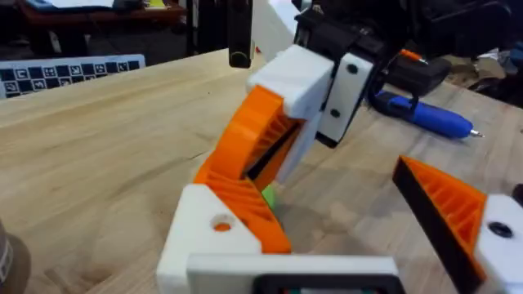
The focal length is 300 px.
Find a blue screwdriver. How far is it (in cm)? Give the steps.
Pixel: (429, 117)
Edges: (424, 128), (432, 106)
Apparent size = √((432 - 424)² + (128 - 106)²) = 23 px
True size ≈ 4.5 cm
Depth = focal length × true size / apparent size = 300 × 4.5 / 23 = 58.7 cm
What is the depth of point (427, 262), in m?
0.345
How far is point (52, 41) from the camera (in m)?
2.281
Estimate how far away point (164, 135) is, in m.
0.473
